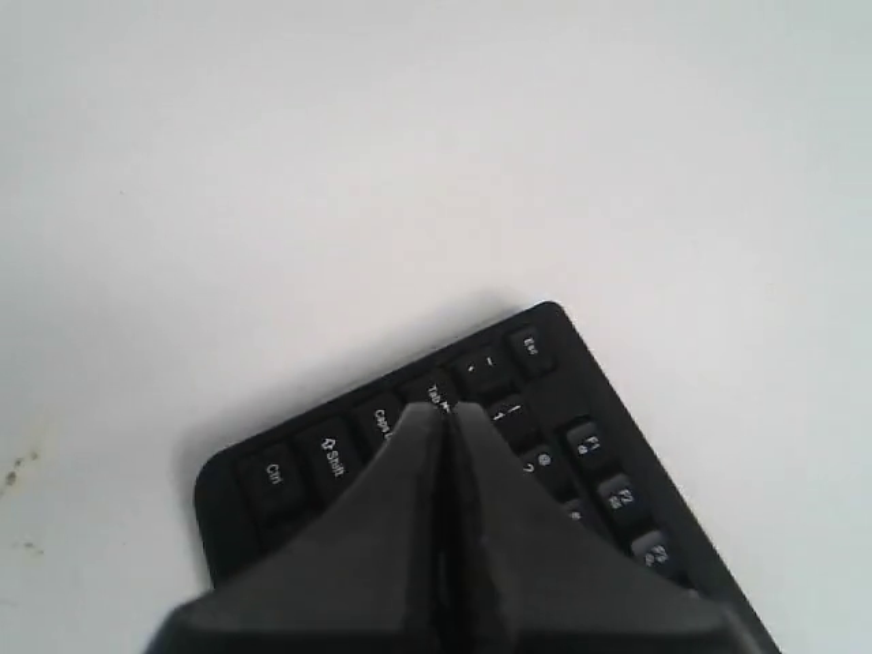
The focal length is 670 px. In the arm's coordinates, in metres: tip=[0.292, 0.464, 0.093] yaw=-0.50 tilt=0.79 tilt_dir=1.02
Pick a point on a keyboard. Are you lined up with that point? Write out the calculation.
Keyboard: pixel (527, 367)
Going straight down, the gripper lands at: (414, 544)
Gap right in the image ≈ 0.036 m
Gap up in the image ≈ 0.055 m
Image right, in the arm's axes = (cos(yaw), sin(yaw)) = (cos(-0.50), sin(-0.50)) = (0.878, -0.479)
Image up, in the arm's axes = (-sin(yaw), cos(yaw)) = (0.479, 0.878)
Move = gap right × image right + gap up × image up = 0.036 × (0.878, -0.479) + 0.055 × (0.479, 0.878) = (0.058, 0.031) m
New position = tip + move = (0.292, 0.464) + (0.058, 0.031) = (0.350, 0.495) m
Length of the move = √(0.058² + 0.031²) = 0.066 m
Lined up (within 0.02 m)? 0.066 ≥ 0.02, so no
